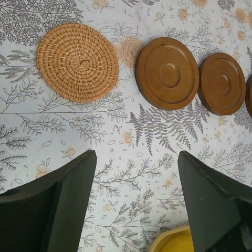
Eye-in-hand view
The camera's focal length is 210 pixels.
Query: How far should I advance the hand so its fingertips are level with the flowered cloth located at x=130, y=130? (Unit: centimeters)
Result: Approx. 10.0 cm.
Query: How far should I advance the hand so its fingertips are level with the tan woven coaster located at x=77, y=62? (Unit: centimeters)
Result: Approx. 14.3 cm.
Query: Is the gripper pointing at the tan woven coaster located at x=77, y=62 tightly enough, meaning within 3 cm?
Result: No.
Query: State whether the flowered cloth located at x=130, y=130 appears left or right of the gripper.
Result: Left.
